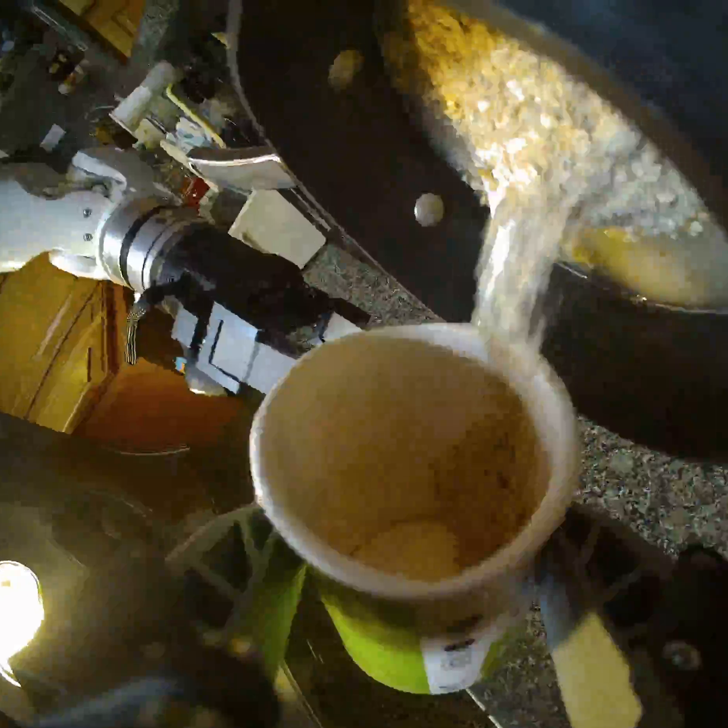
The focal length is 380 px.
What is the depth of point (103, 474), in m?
0.646
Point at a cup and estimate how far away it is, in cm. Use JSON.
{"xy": [416, 451], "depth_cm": 13.7}
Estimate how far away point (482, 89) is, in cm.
10.5
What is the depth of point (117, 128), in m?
1.196
